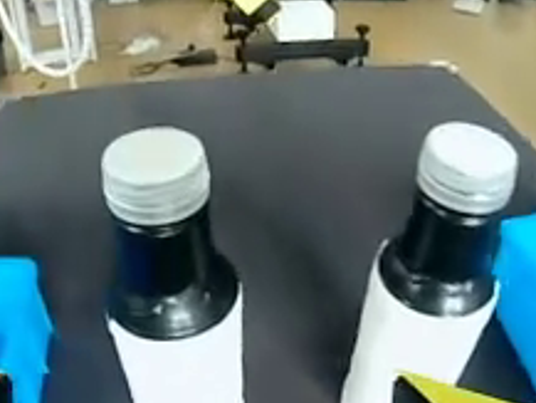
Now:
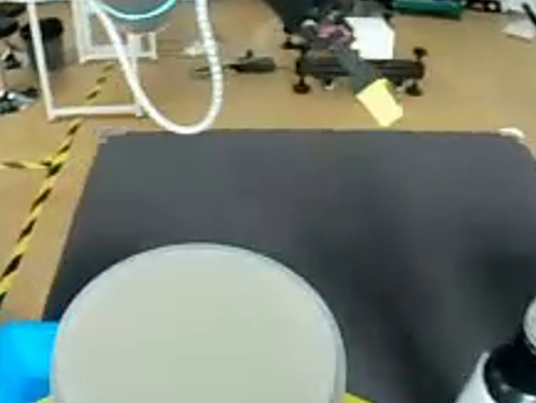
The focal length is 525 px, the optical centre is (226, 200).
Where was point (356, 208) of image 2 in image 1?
[261, 143]
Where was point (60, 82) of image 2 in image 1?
[0, 89]
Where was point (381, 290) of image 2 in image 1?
[286, 220]
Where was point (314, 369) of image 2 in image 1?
moved
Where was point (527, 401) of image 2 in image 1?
[449, 295]
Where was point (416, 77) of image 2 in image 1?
[361, 55]
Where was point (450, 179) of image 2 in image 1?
[372, 109]
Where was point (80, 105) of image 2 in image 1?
hidden
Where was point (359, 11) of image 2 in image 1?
out of view
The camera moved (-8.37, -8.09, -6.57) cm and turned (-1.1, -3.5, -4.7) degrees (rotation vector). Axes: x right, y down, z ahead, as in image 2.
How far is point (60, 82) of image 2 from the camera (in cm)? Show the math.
Same point in image 1: (0, 89)
Lens distortion: too large to triangulate
Depth by eye ≈ 264.1 cm
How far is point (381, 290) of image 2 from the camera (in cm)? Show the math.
Same point in image 1: (286, 220)
Lens distortion: too large to triangulate
Depth by eye ≈ 53.5 cm
